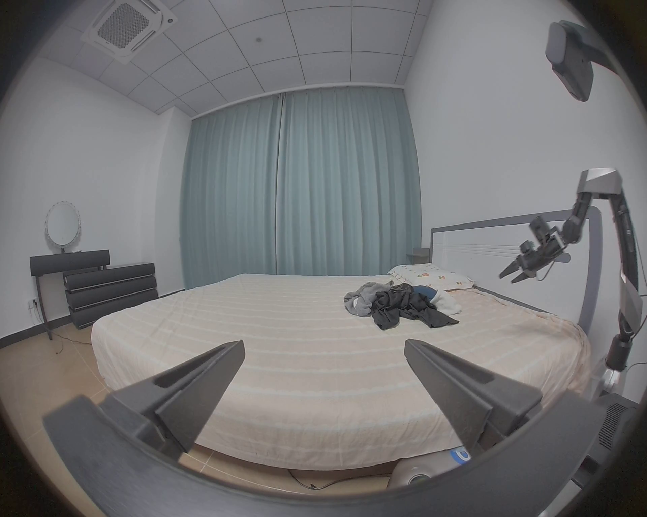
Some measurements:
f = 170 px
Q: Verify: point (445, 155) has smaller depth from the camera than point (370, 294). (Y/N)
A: N.
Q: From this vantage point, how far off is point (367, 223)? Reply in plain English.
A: It's about 1.90 m away.
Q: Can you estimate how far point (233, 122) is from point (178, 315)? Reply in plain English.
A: It's about 2.67 m.
